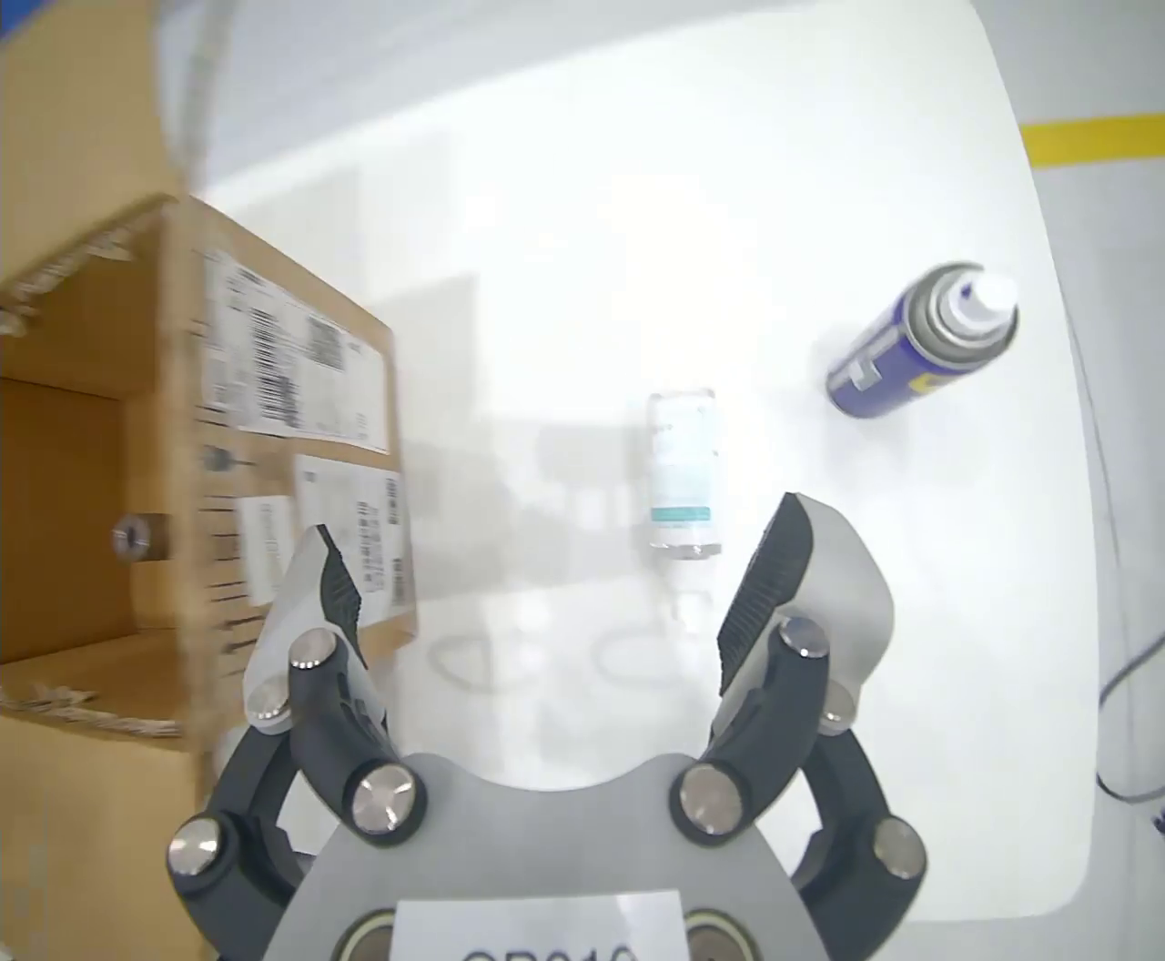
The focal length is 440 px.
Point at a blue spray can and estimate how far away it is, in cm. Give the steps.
Location: (921, 353)
Edge pixels: (894, 303), (950, 383)
Apparent size = √((950 − 894)² + (383 − 303)²) = 98 px
Physical size ≈ 4.0 cm
Distance = focal length × physical size ÷ apparent size = 440 × 4.0 ÷ 98 = 18.0 cm
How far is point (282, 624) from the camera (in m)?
0.09
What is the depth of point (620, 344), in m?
0.29
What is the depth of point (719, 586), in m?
0.27
